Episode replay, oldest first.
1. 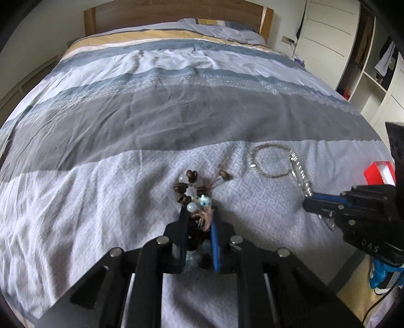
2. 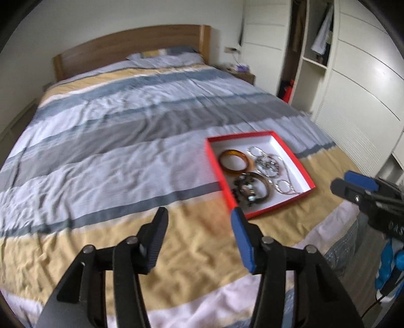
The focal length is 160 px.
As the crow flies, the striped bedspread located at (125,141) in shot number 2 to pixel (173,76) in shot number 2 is 31.2 inches.
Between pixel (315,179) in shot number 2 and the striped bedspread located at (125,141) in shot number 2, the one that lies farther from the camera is the striped bedspread located at (125,141) in shot number 2.
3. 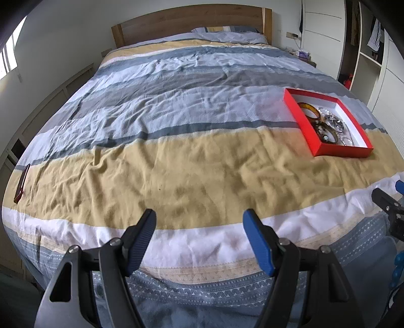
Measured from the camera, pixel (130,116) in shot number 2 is 20.1 inches away.
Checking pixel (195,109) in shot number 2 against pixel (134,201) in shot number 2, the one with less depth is pixel (134,201) in shot number 2.
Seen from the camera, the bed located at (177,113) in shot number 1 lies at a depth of 7.4 inches.
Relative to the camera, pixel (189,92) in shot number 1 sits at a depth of 8.9 inches.
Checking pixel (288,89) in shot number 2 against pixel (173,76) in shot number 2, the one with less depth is pixel (173,76) in shot number 2.
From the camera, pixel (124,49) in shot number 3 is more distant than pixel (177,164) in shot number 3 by 30.9 inches.
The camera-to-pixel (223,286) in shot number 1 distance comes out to 3.4 inches.
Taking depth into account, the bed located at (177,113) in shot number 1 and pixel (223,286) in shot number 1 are 7.5 inches apart.
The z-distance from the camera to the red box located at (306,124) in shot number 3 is 9.8 inches.
